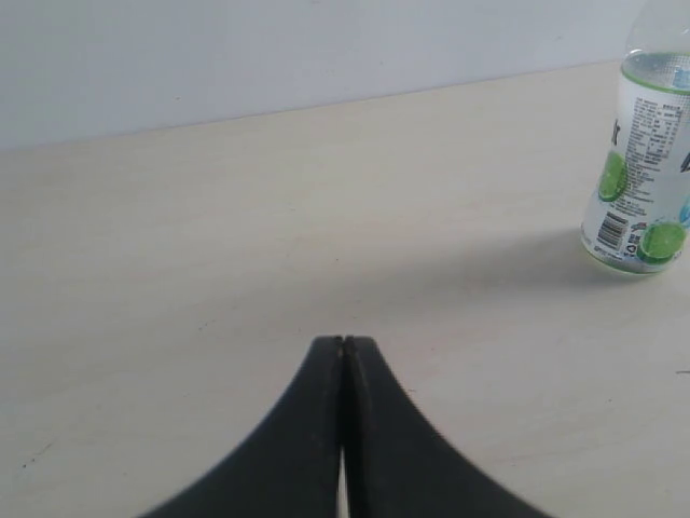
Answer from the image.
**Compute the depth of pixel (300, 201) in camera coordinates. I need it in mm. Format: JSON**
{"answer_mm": 501}

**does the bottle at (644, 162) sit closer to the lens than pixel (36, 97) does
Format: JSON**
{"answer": true}

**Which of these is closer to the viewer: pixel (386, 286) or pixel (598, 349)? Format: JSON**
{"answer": "pixel (598, 349)"}

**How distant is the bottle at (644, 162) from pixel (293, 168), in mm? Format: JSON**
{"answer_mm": 323}

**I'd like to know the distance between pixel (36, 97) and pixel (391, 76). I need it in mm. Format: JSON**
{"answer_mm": 420}

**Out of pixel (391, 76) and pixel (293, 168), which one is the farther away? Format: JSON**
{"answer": "pixel (391, 76)"}

